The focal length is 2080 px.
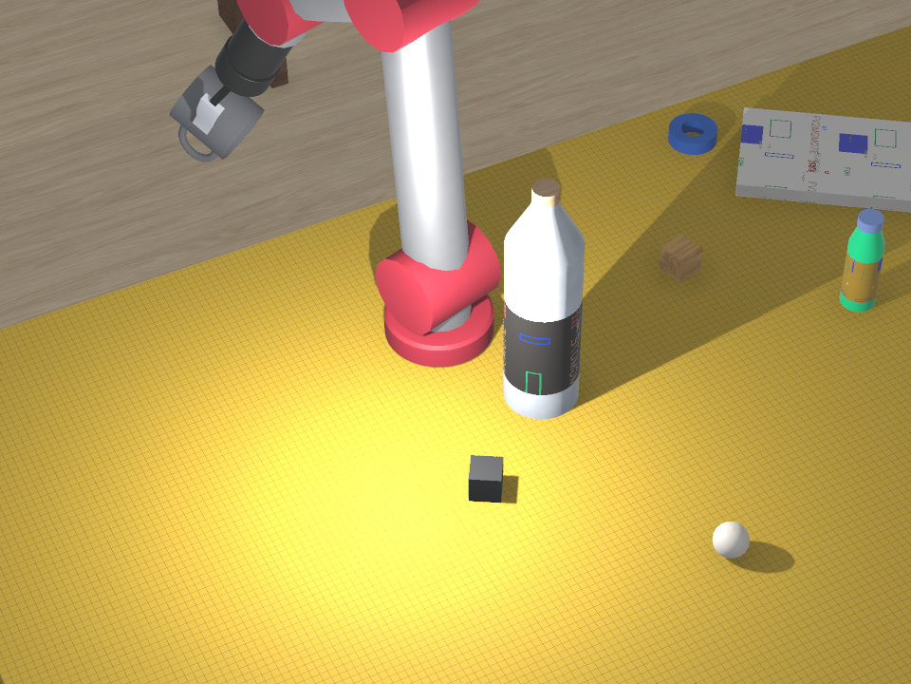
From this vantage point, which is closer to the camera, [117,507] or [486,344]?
[117,507]

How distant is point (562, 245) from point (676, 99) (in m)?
1.855

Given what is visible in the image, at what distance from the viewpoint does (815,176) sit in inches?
105.28

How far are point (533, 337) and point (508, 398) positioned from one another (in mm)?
124

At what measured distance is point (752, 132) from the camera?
2739 millimetres

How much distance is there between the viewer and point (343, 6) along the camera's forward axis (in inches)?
89.03

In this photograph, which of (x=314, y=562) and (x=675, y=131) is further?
(x=675, y=131)

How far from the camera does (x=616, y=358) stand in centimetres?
247.0

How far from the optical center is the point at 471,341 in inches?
96.33

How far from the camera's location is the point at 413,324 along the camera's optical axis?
2.433 m

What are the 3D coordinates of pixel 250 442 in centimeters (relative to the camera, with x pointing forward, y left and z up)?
(238.0, 23.5, -11.4)

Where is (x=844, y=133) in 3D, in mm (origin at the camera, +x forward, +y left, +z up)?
(2736, -510, 274)

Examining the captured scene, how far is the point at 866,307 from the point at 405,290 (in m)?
0.567

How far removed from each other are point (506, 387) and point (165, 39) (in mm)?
2004

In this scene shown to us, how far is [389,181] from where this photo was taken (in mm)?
3859

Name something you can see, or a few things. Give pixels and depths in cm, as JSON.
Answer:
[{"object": "ball", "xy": [731, 540], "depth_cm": 222.3}]

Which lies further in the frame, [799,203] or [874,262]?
[799,203]

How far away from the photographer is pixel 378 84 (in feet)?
13.356
